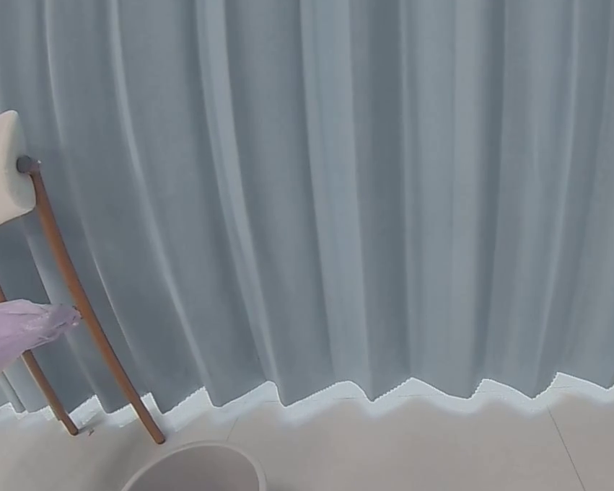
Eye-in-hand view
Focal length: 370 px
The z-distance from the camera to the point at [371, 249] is 74 cm.
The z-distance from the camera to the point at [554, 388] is 74 cm.
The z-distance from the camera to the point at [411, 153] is 73 cm.
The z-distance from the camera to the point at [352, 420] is 82 cm.
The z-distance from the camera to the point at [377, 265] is 76 cm.
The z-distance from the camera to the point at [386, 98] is 69 cm.
